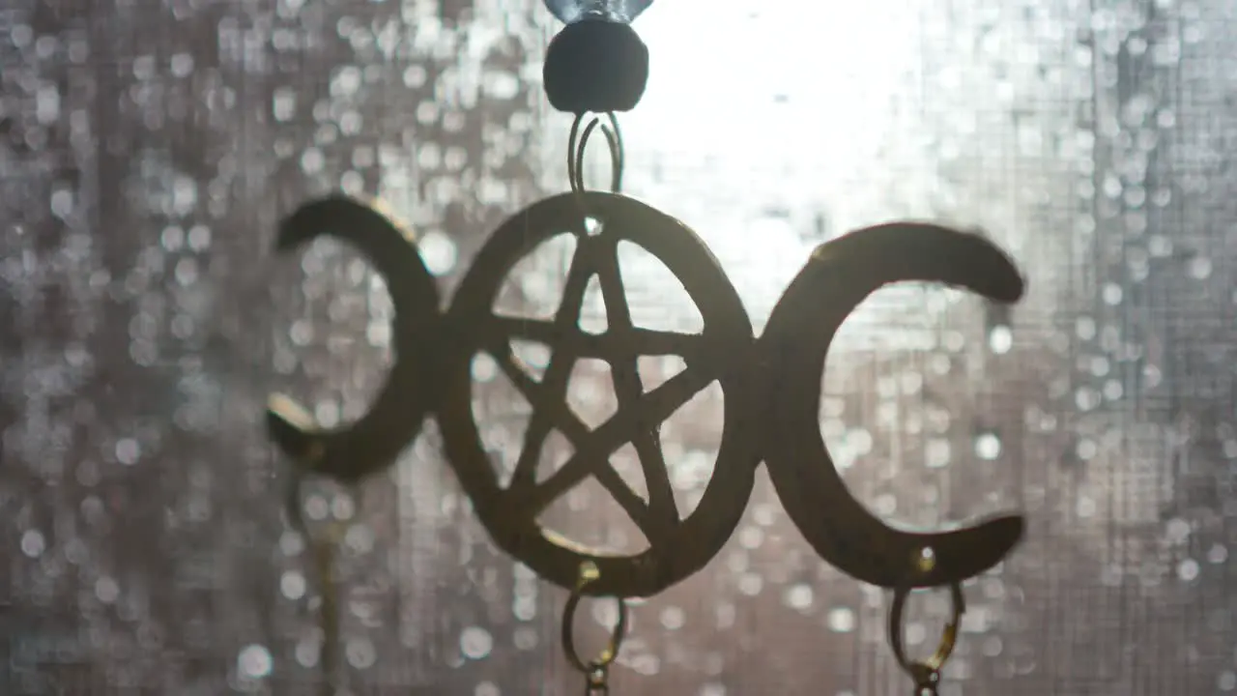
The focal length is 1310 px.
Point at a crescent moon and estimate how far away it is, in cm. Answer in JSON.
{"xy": [800, 401], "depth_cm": 9.7}
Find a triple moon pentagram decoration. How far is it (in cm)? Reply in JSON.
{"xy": [639, 415], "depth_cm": 10.2}
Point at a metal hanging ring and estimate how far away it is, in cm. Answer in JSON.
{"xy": [569, 632], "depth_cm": 10.4}
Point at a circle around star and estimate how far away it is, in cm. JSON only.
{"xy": [635, 404], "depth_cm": 10.2}
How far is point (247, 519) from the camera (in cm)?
13.1
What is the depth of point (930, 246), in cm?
9.5
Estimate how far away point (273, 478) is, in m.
0.131
